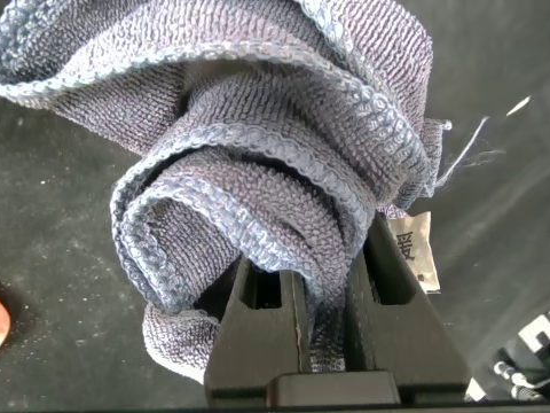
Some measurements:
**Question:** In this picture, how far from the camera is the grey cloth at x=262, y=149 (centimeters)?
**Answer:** That's 7.8 cm.

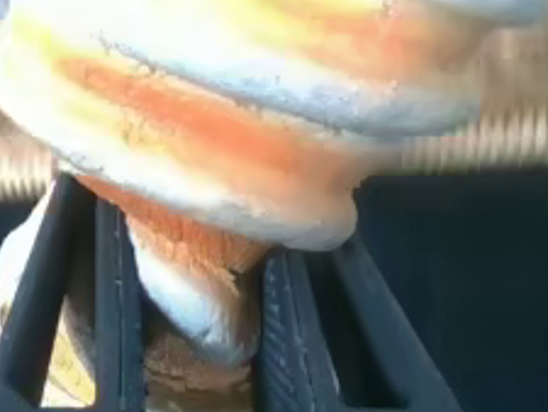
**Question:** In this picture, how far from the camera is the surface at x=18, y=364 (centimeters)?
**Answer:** That's 8.1 cm.

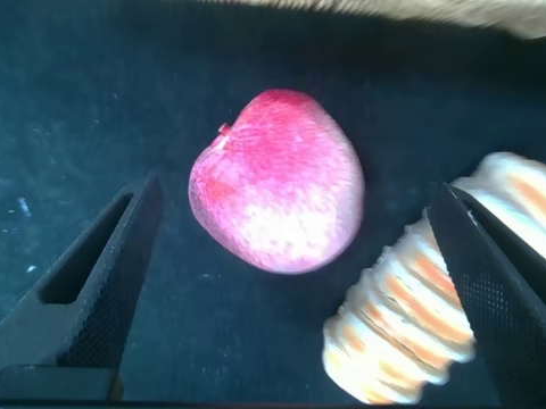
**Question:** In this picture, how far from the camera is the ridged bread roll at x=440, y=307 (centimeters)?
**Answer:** That's 16.0 cm.

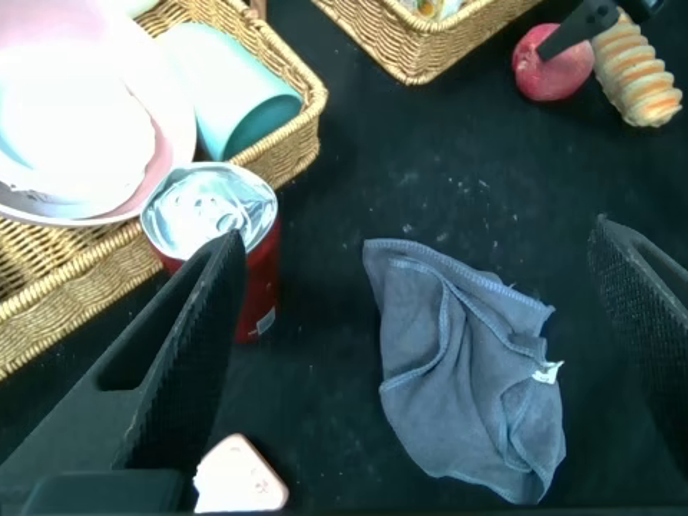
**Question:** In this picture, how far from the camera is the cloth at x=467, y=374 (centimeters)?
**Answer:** That's 30.9 cm.

